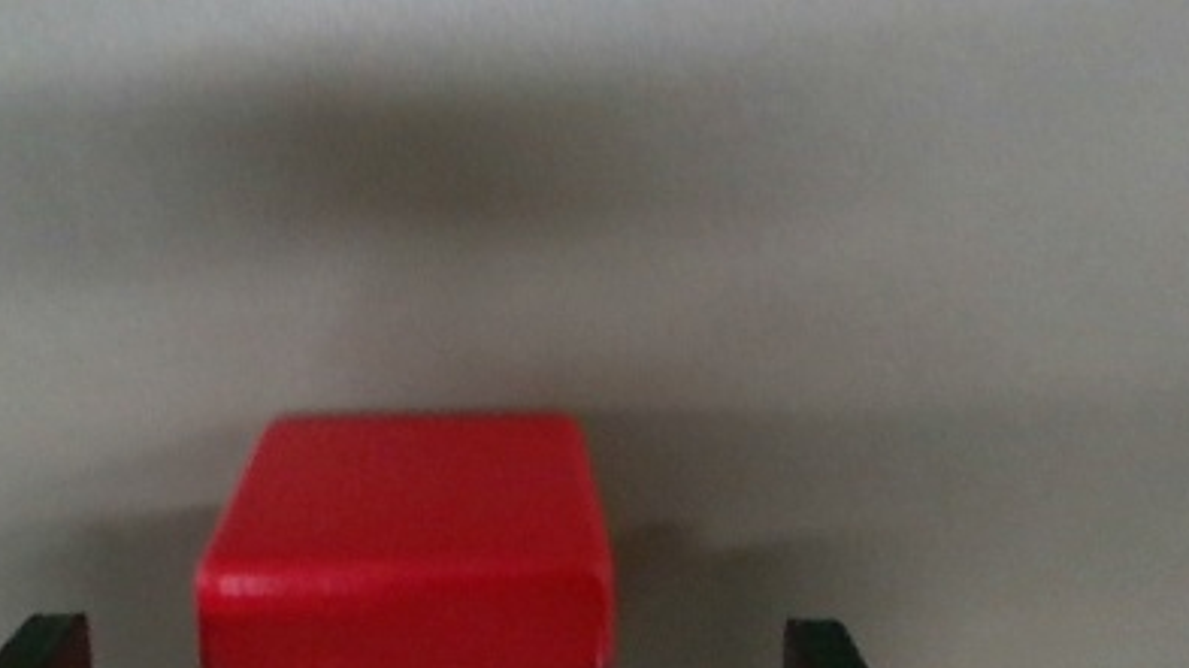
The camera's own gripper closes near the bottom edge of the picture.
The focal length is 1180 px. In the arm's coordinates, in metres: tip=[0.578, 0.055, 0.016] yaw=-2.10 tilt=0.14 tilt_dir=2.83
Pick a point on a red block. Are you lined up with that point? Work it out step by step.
Red block: pixel (409, 663)
Going straight down, the gripper lands at: (441, 646)
Gap right in the picture ≈ -0.003 m
Gap up in the picture ≈ 0.012 m
Picture right, in the arm's axes = (cos(yaw), sin(yaw)) = (cos(-2.10), sin(-2.10)) = (-0.505, -0.863)
Picture up, in the arm's axes = (-sin(yaw), cos(yaw)) = (0.863, -0.505)
Move = gap right · picture right + gap up · picture up = -0.003 · (-0.505, -0.863) + 0.012 · (0.863, -0.505) = (0.012, -0.003) m
Goal = tip + move = (0.578, 0.055) + (0.012, -0.003) = (0.590, 0.052) m
Distance to move = √(0.012² + (-0.003)²) = 0.012 m
Lined up (within 0.02 m)? 0.012 < 0.02, so yes
